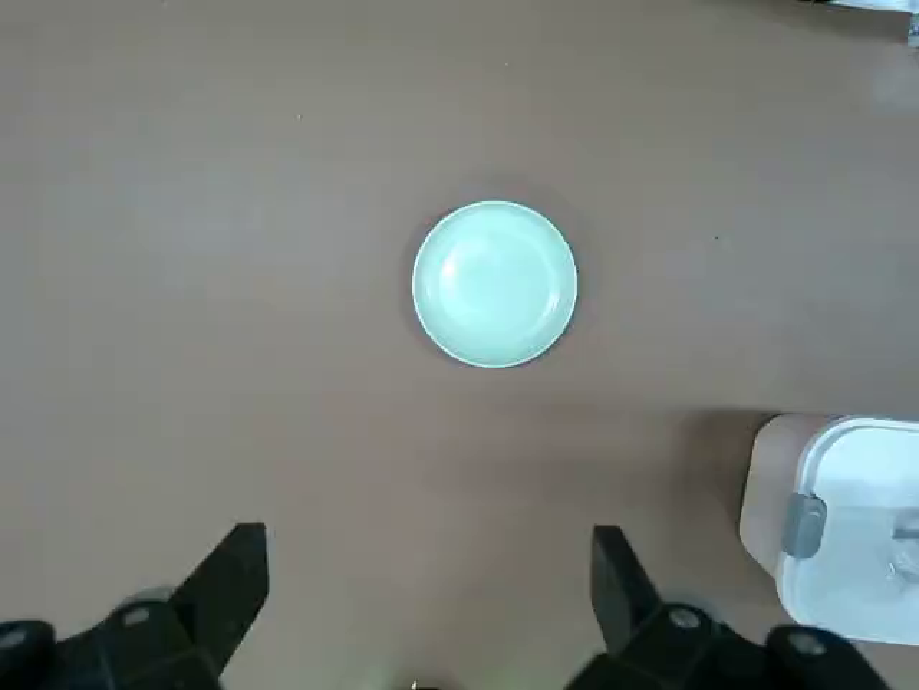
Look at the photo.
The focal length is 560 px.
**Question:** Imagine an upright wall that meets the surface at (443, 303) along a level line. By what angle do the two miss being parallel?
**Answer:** 80°.

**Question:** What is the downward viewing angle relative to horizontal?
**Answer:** 85°.

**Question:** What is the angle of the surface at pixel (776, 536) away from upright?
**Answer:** 12°.

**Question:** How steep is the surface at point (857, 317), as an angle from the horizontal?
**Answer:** 0°.

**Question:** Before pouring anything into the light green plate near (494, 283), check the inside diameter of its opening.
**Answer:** 17.8 centimeters.

